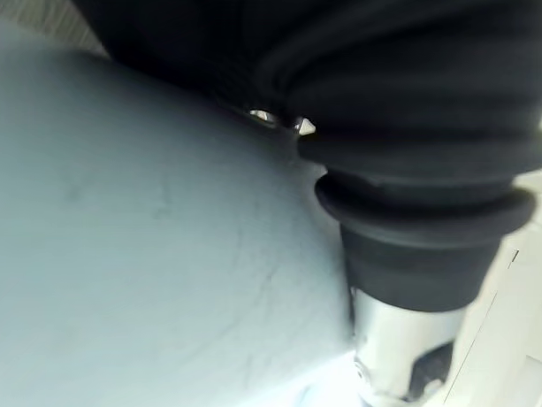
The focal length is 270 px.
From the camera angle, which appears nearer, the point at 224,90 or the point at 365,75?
the point at 365,75

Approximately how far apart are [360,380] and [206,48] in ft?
0.33

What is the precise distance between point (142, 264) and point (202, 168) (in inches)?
0.97

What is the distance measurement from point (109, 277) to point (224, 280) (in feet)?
0.07

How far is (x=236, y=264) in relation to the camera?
0.06m

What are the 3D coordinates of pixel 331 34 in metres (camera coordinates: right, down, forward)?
(0.011, -0.030, 0.049)

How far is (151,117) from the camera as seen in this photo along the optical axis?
0.205ft

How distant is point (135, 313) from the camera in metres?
0.05

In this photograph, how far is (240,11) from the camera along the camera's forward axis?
0.06 m

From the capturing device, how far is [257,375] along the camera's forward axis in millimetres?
64

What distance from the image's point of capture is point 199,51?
0.07m

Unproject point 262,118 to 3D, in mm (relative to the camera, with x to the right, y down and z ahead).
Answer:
(-2, -25, 79)

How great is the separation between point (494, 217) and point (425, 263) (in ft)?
0.05

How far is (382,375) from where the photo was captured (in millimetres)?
76

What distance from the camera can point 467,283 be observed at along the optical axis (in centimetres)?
6.3

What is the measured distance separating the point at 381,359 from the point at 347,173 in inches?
2.15

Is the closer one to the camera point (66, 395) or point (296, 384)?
point (66, 395)

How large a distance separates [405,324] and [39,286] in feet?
0.26

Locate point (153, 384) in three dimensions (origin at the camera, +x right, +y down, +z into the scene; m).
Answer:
(-0.023, 0.036, 0.052)

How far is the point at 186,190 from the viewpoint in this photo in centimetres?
6.1

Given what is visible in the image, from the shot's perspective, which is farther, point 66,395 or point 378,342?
point 378,342
